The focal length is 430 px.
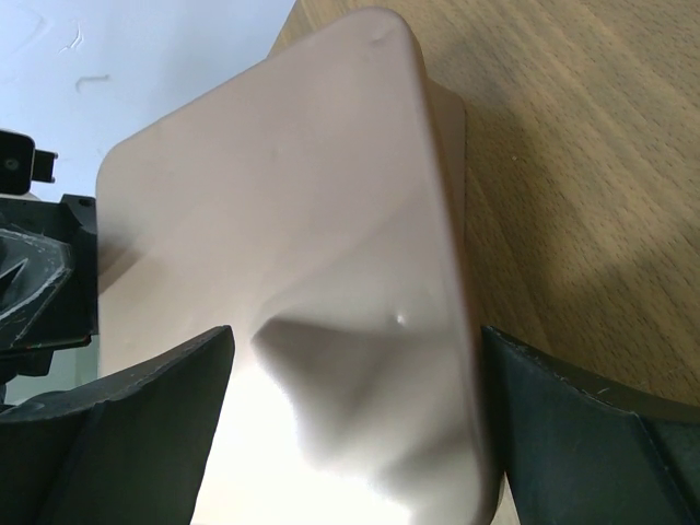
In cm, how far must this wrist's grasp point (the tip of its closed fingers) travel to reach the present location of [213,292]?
5.2

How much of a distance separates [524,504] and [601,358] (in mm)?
54

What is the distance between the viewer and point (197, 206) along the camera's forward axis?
6.59 inches

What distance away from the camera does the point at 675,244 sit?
0.387 feet

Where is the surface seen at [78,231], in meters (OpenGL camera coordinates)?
(-0.175, 0.022, -0.267)

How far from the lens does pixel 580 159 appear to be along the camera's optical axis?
0.464 ft

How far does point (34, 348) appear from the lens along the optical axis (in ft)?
0.763

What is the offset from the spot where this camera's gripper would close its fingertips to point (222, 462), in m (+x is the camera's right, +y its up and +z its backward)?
(-0.046, -0.053, -0.002)

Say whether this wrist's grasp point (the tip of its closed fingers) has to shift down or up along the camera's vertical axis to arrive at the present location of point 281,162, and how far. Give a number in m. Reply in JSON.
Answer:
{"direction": "up", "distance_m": 0.052}

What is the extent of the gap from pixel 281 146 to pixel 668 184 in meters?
0.119

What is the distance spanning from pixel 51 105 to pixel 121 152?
310 millimetres

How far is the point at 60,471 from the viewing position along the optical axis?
60mm

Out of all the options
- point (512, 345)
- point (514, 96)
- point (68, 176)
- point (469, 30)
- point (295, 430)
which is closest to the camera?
point (512, 345)

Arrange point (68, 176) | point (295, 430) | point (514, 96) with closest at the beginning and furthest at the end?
point (295, 430) → point (514, 96) → point (68, 176)

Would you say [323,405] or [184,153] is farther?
[184,153]

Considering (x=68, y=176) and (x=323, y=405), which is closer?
(x=323, y=405)

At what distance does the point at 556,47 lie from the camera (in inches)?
6.02

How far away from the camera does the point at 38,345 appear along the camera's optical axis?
235 mm

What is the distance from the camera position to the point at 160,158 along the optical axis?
0.185m

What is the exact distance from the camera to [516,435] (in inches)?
4.10

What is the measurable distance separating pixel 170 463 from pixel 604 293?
0.129 metres

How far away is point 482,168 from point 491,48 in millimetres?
51

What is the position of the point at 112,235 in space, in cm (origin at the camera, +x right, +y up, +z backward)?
(-11.5, 1.4, -20.0)

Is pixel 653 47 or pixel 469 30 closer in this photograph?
pixel 653 47

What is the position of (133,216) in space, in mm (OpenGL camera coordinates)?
(-100, 22, -192)

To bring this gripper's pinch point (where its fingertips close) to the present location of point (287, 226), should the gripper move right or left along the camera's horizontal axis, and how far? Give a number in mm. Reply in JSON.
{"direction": "left", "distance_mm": 21}

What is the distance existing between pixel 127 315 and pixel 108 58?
328mm
